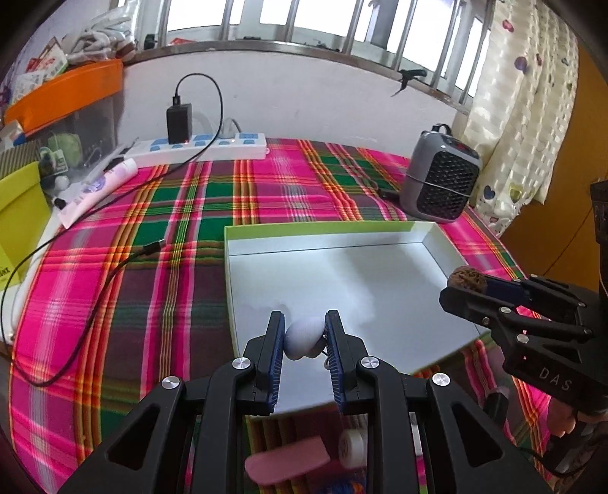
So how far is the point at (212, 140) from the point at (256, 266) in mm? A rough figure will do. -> 249 mm
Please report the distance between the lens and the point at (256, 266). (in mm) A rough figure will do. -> 204 mm
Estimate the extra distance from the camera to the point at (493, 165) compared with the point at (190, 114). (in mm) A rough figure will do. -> 218 mm
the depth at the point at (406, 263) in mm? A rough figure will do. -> 242 mm
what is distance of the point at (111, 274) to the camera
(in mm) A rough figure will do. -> 166 mm
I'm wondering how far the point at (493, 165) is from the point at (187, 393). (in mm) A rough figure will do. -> 861 mm
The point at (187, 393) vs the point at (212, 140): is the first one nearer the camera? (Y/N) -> Y
